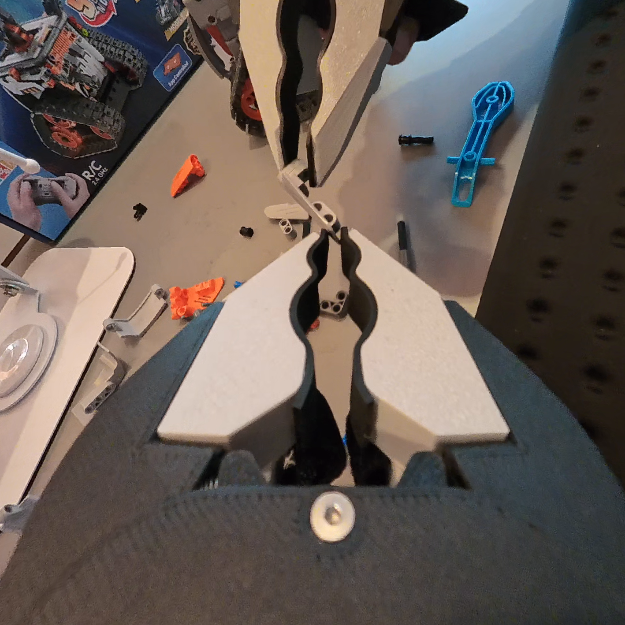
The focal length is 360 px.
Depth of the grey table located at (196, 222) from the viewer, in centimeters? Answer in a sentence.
The grey table located at (196, 222) sits 31.1 cm from the camera.
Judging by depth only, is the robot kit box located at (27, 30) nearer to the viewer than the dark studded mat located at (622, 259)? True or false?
false
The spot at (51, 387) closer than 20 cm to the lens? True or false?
false
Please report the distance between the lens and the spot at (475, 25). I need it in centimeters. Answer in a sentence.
The spot at (475, 25) sits 25.2 cm from the camera.
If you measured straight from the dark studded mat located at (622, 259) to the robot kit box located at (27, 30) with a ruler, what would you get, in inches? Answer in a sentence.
Between the dark studded mat located at (622, 259) and the robot kit box located at (27, 30), the distance is 19.3 in.
